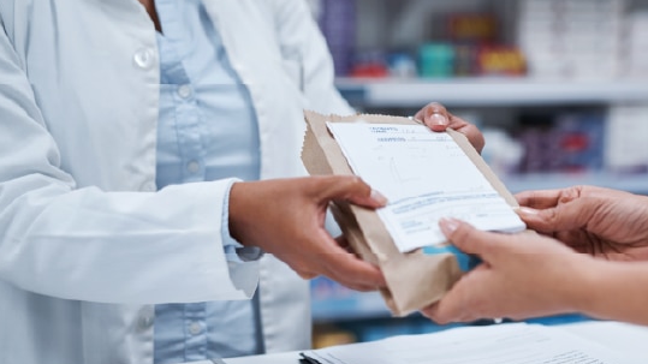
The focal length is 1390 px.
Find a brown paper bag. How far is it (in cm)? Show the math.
Position in the image: (372, 231)
Endpoints: (307, 111), (439, 298)
Size in pixels = √((439 - 307)² + (298 - 111)²) = 229 px
True size ≈ 16.7 cm
Distance from the camera = focal length × true size / size in pixels = 1390 × 16.7 / 229 = 101.4 cm
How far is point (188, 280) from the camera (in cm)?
110.0
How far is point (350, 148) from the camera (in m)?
1.086
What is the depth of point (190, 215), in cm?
108.8
